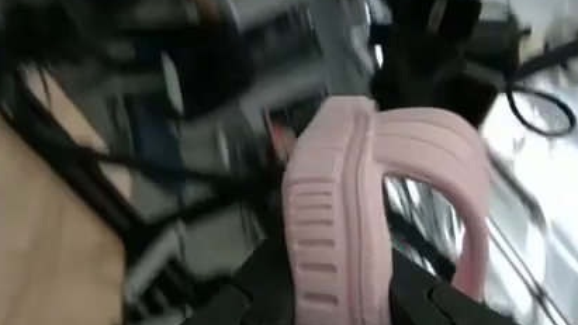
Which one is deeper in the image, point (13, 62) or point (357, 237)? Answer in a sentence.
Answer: It would be point (13, 62).
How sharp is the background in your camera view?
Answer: Very blurry, as if from motion.
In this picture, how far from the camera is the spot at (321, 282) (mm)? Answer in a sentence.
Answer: It's about 79 mm away.
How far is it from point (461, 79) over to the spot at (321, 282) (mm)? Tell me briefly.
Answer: 397 mm or so.
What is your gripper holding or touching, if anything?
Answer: My gripper seems to be holding a pink plastic object with a looped part and a row of ridges.
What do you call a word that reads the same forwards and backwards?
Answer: It's called a palindrome.
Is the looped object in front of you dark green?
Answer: No, it's pink.
